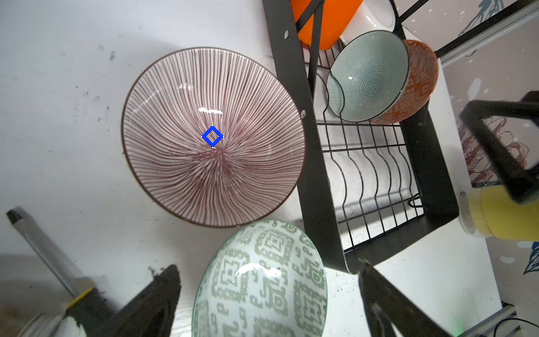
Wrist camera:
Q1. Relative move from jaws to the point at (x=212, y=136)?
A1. left by 4.6 centimeters / up by 3.4 centimeters / forward by 9.6 centimeters

